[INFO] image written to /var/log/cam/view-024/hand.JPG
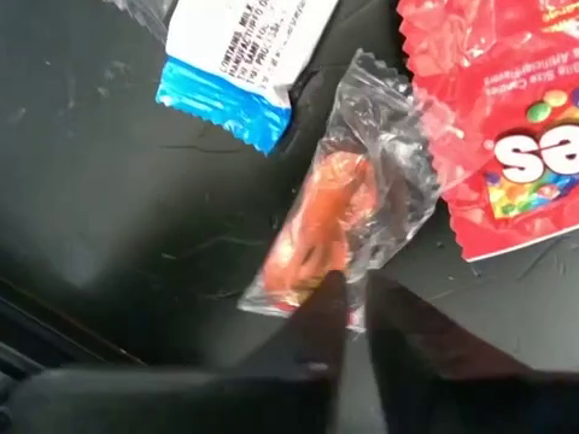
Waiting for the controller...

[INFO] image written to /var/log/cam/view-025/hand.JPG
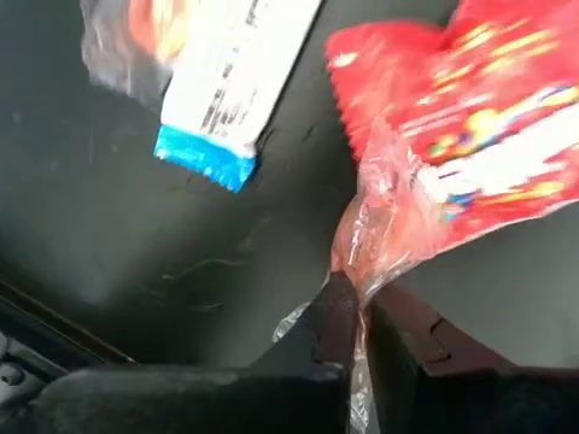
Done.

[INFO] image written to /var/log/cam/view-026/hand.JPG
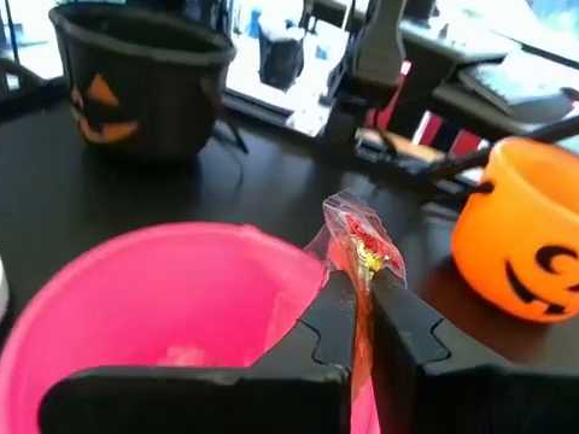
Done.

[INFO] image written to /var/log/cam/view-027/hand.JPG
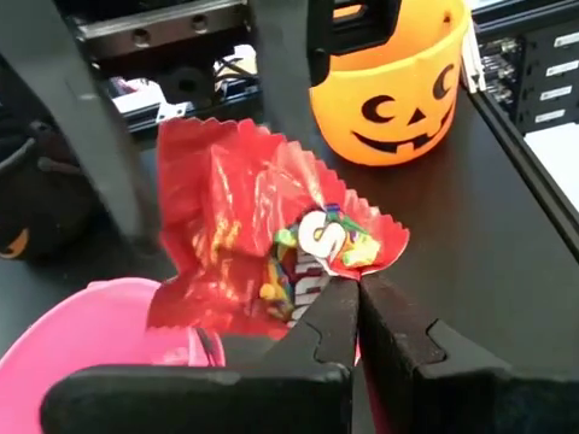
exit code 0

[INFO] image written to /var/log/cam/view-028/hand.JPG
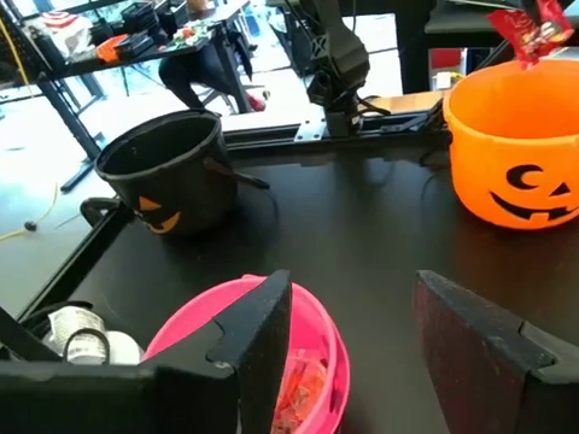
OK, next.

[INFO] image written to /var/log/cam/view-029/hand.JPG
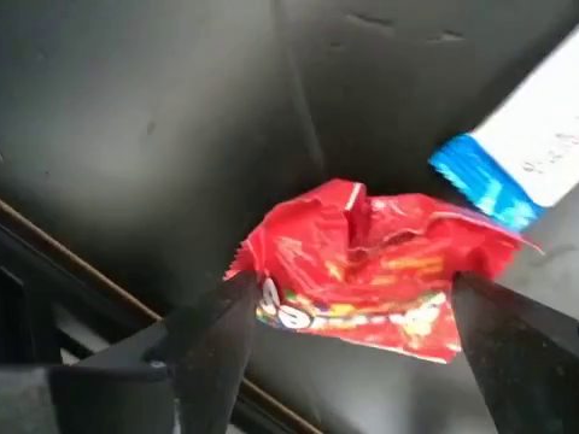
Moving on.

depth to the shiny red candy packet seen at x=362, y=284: 10.4 cm
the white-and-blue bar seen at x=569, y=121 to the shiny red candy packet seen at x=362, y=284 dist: 7.0 cm
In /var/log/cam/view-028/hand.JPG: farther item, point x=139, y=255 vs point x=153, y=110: point x=153, y=110
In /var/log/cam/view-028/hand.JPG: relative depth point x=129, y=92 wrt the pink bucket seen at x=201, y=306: 338.4 cm
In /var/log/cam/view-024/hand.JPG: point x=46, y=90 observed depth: 10.7 cm
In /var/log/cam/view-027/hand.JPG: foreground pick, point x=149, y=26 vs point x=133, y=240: point x=133, y=240
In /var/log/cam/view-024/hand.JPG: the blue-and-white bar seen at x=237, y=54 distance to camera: 8.8 cm
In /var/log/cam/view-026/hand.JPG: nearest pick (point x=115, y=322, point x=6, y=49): point x=115, y=322
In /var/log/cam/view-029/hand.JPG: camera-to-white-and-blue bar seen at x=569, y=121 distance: 10.1 cm
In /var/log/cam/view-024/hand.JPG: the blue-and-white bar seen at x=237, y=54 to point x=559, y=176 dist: 7.6 cm
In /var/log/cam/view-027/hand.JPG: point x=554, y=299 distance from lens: 29.0 cm
